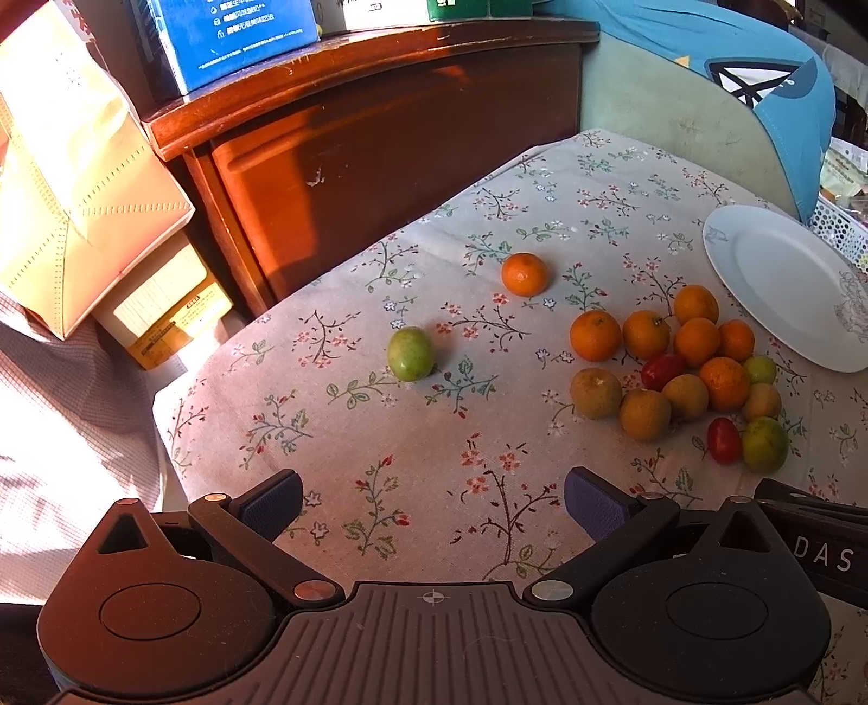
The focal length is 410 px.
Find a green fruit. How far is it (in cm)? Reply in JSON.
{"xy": [411, 351], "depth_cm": 22.5}
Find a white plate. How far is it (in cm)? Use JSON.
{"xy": [754, 245], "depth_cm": 27.5}
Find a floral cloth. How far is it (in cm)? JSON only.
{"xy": [435, 478], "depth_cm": 20.0}
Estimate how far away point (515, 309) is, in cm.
26.4
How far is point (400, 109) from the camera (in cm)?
27.4
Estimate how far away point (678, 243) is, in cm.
29.1
